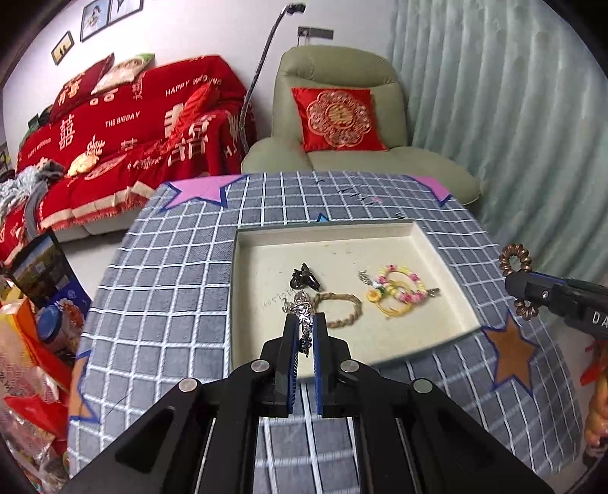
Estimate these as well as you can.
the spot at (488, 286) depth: 314 mm
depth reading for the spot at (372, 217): 421 mm
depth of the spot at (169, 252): 328 mm
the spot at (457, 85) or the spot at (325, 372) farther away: the spot at (457, 85)
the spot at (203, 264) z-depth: 315 mm
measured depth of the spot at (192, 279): 294 mm
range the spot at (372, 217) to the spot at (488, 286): 253 mm
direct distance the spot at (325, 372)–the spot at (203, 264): 287 mm
